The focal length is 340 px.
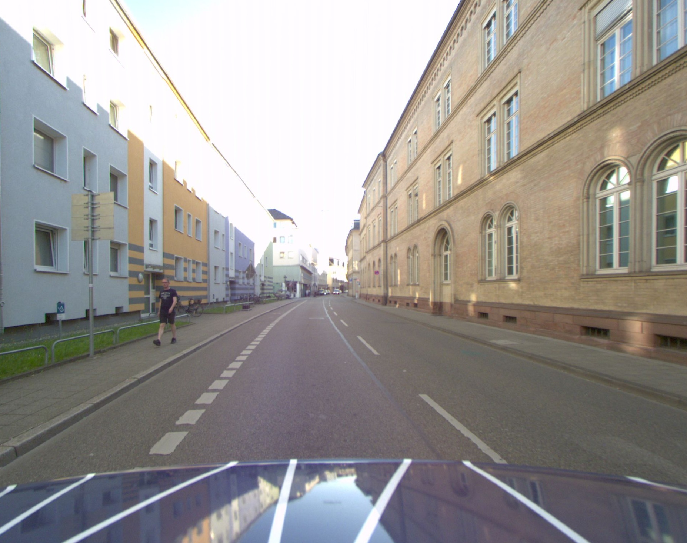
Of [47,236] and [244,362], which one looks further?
[47,236]

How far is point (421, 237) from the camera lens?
74.7 ft

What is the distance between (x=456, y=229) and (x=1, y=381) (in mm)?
17293

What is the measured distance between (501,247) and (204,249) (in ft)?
57.7

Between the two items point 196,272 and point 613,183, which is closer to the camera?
point 613,183

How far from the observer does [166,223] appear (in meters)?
16.0

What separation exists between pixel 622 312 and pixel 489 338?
11.8ft

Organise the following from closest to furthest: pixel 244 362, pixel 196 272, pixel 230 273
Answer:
pixel 244 362 → pixel 196 272 → pixel 230 273

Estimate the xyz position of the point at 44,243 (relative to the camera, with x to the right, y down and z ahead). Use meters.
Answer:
(-8.97, -0.87, 8.93)

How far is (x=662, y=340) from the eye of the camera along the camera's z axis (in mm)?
7673

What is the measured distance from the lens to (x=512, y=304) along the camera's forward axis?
42.0 feet

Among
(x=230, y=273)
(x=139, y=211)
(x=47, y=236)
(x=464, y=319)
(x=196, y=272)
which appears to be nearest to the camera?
(x=47, y=236)

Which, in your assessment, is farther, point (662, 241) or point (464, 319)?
point (464, 319)

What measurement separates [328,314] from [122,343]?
13.2 metres

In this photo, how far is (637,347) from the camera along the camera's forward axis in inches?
323

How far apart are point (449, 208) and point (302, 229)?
188 feet

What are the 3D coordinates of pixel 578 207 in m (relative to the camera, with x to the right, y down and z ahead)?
(6.02, -1.63, 10.04)

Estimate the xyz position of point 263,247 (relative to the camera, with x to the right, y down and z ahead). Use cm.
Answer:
(-1098, -318, 4419)

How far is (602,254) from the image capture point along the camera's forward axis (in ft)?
31.6

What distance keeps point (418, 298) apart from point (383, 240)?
10.0 m

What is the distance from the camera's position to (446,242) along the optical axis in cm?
2005

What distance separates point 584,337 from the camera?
9.65m

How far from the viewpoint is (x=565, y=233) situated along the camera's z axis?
10504 millimetres
